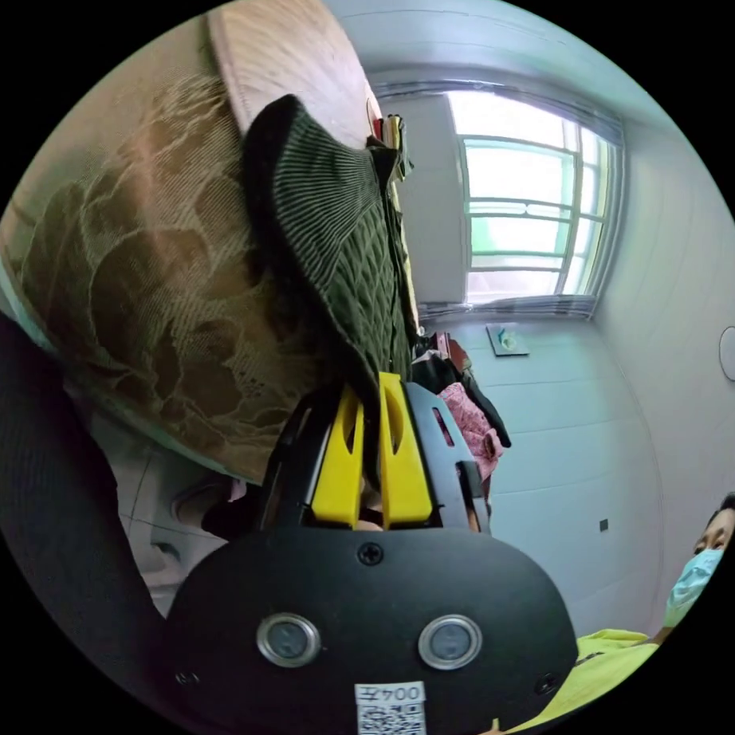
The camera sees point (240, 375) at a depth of 0.11m.
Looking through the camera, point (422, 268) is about 2.18m away.
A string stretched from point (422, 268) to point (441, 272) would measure 0.21m.
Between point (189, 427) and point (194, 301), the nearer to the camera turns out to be point (194, 301).
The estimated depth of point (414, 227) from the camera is 1.84m.
